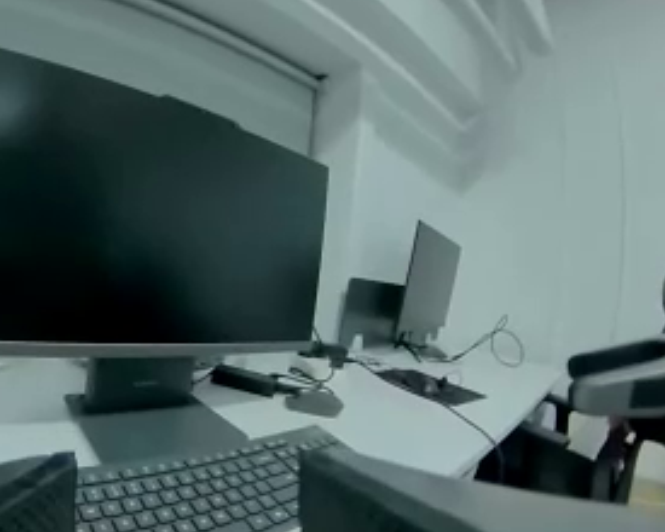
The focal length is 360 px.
> Estimate how far from the lens the surface at x=528, y=180 is. I need it in metres.
1.91
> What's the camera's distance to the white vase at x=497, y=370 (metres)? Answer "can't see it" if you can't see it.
can't see it
> Estimate depth: the keyboard at x=180, y=511. I need it in metres. Answer "can't see it" if you can't see it.
0.27
